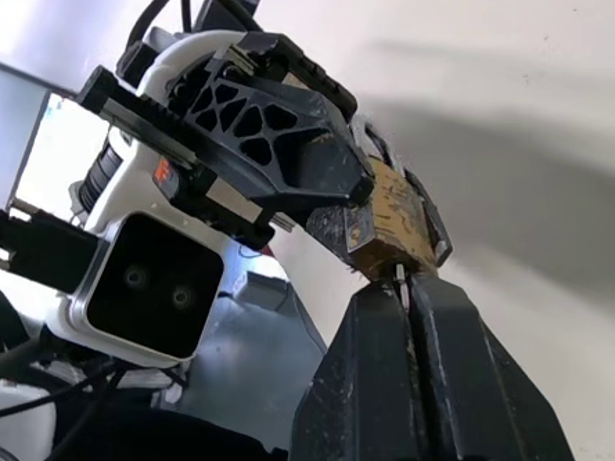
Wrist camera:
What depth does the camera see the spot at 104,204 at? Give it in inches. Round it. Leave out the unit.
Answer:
7
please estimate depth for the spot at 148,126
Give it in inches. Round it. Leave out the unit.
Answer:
6
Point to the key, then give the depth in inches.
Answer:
399,276, 4 inches
